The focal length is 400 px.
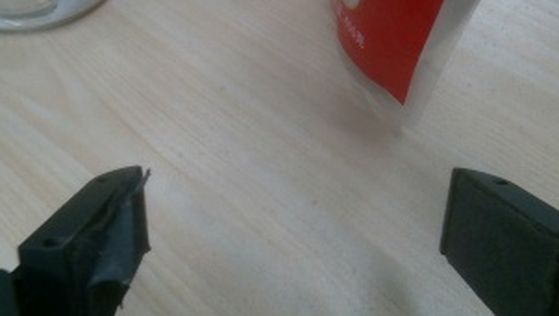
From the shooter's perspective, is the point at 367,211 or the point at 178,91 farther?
the point at 178,91

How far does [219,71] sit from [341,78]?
4.9 cm

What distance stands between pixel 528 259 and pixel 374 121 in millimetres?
88

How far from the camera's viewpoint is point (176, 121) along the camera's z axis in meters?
0.149

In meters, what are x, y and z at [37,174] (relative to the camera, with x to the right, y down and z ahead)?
(-0.084, 0.006, 0.135)

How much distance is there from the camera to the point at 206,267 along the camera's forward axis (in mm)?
123

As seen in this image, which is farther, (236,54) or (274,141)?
(236,54)

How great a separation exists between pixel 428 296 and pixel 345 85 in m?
0.082

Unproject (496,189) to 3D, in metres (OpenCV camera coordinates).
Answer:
(0.042, 0.006, 0.081)

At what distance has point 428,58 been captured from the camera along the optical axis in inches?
4.84

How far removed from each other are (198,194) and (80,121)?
0.184ft

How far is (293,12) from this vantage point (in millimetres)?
181

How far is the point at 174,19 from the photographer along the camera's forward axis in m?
0.176

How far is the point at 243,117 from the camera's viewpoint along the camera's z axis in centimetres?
15.1

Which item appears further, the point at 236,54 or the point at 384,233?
the point at 236,54

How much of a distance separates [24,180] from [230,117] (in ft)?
0.247

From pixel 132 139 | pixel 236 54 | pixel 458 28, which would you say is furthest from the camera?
pixel 236 54

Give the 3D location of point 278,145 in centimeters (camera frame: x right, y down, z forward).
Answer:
(-0.1, -0.5, 14.6)

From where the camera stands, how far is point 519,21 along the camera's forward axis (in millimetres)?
183

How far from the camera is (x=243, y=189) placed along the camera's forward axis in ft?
0.448

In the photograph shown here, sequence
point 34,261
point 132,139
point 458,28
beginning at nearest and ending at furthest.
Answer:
1. point 34,261
2. point 458,28
3. point 132,139

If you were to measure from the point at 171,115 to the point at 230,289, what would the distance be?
68 millimetres

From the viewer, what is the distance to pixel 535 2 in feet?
0.622
